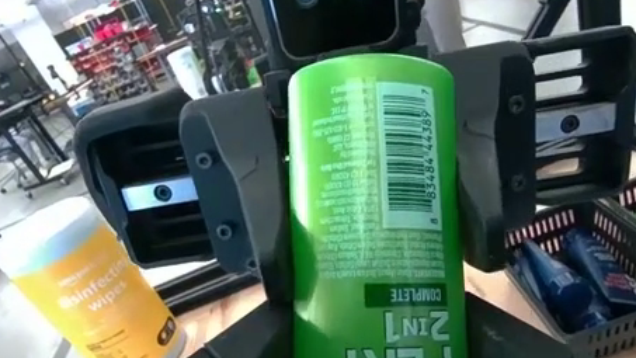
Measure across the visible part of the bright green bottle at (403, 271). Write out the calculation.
Actual size ≈ 3.4 cm
Opposite edges: (294, 271), (462, 271)
Size in pixels = 462 - 294 = 168 px
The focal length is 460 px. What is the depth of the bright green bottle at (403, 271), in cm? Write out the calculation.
Depth = focal length · actual size / size in pixels = 460 · 3.4 / 168 = 9.3 cm
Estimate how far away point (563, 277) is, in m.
0.367
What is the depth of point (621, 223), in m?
0.396
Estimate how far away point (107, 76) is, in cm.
484.1
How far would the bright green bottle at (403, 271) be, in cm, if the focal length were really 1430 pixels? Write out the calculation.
Depth = focal length · actual size / size in pixels = 1430 · 3.4 / 168 = 28.9 cm
